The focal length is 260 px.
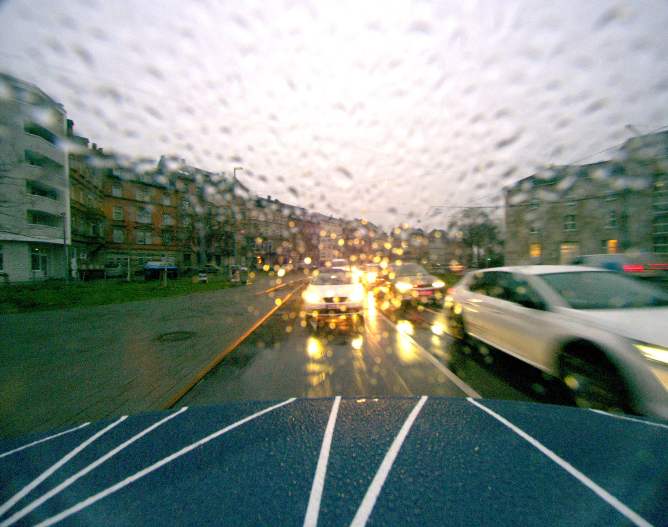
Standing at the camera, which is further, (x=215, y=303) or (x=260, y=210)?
(x=260, y=210)

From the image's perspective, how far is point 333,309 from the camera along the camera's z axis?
6.91 meters

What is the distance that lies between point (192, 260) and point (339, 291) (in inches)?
2033

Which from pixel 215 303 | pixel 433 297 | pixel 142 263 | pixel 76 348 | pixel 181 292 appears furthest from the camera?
pixel 142 263

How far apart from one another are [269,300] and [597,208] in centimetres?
4282

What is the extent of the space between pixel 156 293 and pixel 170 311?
6558 millimetres

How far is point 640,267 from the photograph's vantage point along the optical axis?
13980 mm

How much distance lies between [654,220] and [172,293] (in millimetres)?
55623

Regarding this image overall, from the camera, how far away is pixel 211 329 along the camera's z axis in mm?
6653

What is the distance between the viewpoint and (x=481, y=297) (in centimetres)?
433

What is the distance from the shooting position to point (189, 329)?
6532 millimetres

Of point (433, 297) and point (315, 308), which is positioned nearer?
point (315, 308)

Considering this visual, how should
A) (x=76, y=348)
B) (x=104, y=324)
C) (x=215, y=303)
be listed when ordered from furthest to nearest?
1. (x=215, y=303)
2. (x=104, y=324)
3. (x=76, y=348)

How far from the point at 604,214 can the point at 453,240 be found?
3153 centimetres

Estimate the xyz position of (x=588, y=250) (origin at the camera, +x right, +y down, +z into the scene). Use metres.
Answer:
(33.15, -1.65, 32.67)

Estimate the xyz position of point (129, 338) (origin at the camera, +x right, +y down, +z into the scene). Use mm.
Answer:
(-4558, 1670, 5760)

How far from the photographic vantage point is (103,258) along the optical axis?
3982cm

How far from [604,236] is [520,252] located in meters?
8.78

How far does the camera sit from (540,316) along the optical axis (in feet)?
10.4

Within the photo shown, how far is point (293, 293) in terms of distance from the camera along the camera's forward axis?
15.7m

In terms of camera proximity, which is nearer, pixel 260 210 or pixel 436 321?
pixel 436 321

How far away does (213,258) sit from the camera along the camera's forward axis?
54492 mm

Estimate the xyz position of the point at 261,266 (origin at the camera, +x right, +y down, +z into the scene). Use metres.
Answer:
(-18.20, 0.80, 64.85)
